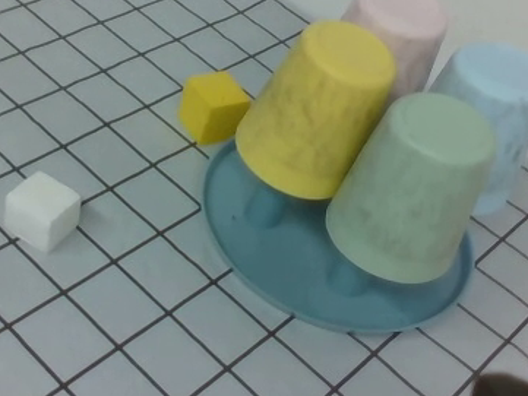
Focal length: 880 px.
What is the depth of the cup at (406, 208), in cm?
46.9
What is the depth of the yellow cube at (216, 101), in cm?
61.7
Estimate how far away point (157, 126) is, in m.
0.623
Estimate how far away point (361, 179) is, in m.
0.478
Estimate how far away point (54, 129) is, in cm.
60.1
